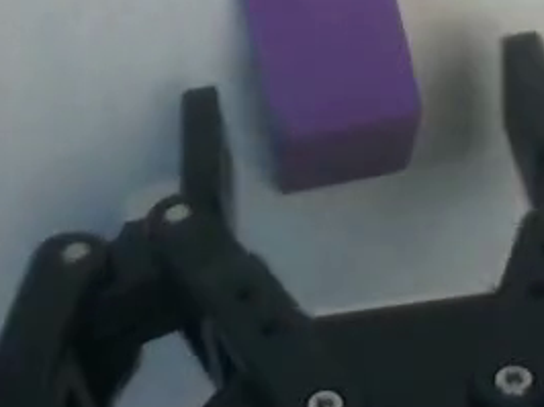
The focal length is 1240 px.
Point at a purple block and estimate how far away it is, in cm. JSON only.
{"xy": [328, 33], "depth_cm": 23.9}
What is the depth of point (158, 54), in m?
0.26
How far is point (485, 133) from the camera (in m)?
0.28
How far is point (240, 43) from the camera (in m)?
0.26
